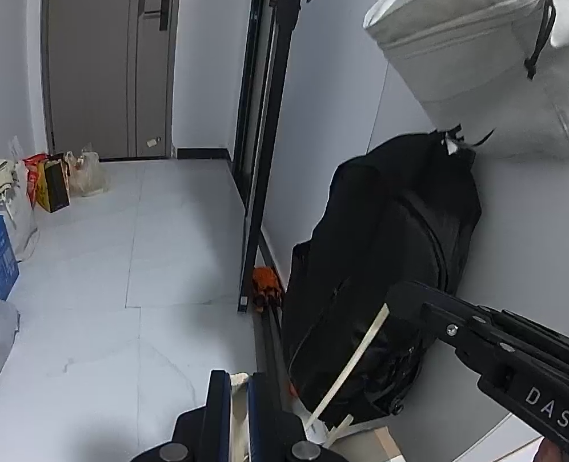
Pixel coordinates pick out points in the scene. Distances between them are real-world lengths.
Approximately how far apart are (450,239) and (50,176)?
5.591 ft

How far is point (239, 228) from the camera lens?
1.621m

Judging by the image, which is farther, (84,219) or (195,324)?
(84,219)

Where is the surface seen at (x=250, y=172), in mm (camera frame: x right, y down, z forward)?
(-191, -347, 2042)

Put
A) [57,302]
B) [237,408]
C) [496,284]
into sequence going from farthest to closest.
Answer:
[57,302] → [496,284] → [237,408]

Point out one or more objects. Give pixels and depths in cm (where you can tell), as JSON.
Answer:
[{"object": "black backpack", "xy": [387, 272], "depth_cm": 39.6}, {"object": "pale chopstick", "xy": [240, 434]}, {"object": "hanging grey bag", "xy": [493, 40]}]

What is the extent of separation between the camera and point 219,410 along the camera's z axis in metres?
0.086

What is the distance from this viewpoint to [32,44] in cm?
153.6

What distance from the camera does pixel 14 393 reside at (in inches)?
26.68

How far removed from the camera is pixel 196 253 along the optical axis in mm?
1397

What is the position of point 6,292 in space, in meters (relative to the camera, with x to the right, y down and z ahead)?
(-0.984, 0.176, 0.955)

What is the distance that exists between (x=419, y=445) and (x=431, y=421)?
2.25 inches

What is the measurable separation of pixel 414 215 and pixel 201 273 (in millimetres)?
1040

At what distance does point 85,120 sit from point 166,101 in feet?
1.817

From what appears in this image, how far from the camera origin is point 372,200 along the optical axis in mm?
427

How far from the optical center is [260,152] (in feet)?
2.845

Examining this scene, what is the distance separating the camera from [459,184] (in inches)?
15.39

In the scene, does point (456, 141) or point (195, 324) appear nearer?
point (456, 141)
